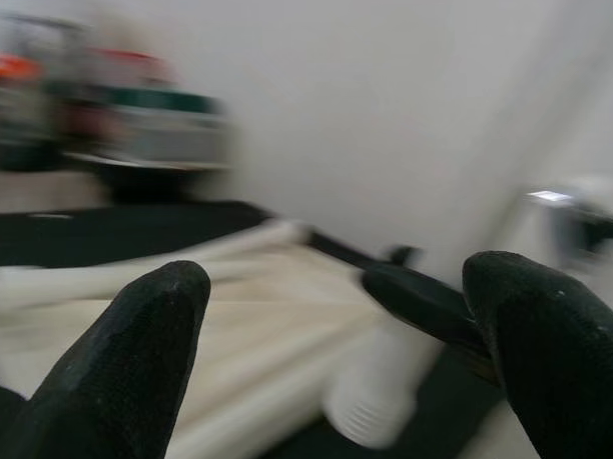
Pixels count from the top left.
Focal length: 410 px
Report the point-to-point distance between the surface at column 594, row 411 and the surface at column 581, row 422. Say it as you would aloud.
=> four millimetres
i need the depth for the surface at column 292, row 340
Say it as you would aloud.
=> four hundred thirty-eight millimetres
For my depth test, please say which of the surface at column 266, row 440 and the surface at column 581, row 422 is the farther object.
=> the surface at column 266, row 440
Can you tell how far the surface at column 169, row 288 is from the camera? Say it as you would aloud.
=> seventy-nine millimetres
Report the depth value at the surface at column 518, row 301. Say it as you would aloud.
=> seventy-seven millimetres
